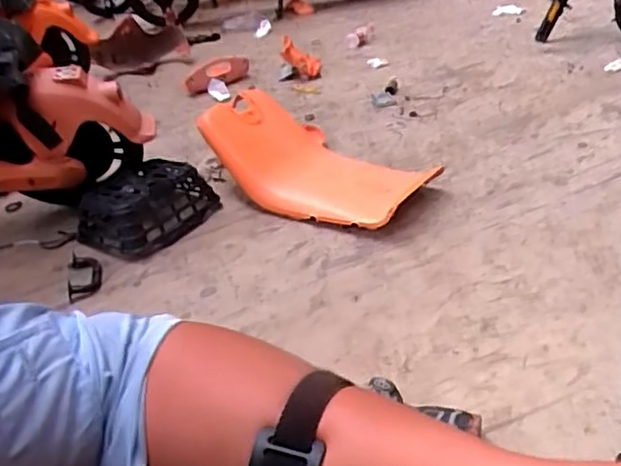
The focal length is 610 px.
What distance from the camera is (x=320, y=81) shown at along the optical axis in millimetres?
2436

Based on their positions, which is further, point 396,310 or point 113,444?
point 396,310

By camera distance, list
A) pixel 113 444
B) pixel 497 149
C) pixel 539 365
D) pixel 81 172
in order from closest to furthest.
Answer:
pixel 113 444 < pixel 539 365 < pixel 81 172 < pixel 497 149

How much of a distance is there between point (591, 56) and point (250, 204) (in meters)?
1.734

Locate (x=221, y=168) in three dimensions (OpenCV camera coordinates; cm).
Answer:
(-27.2, -19.7, 188.0)

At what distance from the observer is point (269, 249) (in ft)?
5.076

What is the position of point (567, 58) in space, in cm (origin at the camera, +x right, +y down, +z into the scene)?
(107.6, -73.3, 247.3)

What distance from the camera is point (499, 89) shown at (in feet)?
7.519

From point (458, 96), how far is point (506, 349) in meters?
1.384

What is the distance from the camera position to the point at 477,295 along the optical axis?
1.287 m

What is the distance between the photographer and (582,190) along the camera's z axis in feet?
5.255

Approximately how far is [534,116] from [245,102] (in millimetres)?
1008

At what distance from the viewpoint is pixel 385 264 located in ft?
4.639

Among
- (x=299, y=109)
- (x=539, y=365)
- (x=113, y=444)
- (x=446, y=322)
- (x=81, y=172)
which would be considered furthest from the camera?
(x=299, y=109)

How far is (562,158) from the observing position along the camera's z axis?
69.08 inches

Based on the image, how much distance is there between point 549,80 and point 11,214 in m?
1.923

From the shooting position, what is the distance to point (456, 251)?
1.435m

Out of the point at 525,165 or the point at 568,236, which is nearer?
the point at 568,236

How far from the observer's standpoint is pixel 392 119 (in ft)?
7.210

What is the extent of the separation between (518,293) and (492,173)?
564 mm

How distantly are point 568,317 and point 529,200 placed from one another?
0.489m

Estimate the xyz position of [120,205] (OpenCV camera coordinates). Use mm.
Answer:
(-477, -70, 1565)

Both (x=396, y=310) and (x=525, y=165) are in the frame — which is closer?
(x=396, y=310)
